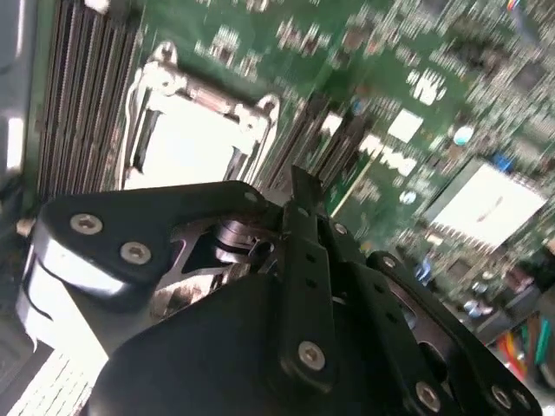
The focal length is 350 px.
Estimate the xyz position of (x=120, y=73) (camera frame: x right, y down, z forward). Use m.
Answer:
(-0.079, -0.067, 0.172)

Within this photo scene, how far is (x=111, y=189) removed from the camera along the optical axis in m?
0.212

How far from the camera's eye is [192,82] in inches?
6.67

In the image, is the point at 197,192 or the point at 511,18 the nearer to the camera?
the point at 197,192

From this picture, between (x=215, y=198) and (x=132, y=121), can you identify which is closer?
(x=215, y=198)

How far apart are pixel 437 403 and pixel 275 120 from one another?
0.144 metres

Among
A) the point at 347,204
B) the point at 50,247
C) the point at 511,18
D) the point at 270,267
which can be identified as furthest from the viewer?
the point at 347,204

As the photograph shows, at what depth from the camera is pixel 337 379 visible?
0.209ft

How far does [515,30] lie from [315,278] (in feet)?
0.489

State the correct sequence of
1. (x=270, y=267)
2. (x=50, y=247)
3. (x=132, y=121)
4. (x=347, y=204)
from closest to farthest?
(x=50, y=247)
(x=270, y=267)
(x=132, y=121)
(x=347, y=204)

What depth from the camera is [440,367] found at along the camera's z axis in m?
0.095

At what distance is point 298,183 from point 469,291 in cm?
15.8

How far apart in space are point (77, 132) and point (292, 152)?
12.2cm

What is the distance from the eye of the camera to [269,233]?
120 millimetres

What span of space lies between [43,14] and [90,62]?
0.089 feet

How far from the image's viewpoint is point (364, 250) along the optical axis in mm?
218

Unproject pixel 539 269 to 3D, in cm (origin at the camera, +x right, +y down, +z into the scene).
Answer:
(16.5, 4.1, 21.3)

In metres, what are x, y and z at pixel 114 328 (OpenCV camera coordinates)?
(-0.033, 0.025, 0.070)

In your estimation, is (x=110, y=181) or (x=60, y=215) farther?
(x=110, y=181)

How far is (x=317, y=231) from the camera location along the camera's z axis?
13.4 cm

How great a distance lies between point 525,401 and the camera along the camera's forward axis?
0.082 m

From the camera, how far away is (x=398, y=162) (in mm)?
187

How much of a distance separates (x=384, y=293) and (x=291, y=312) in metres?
0.035
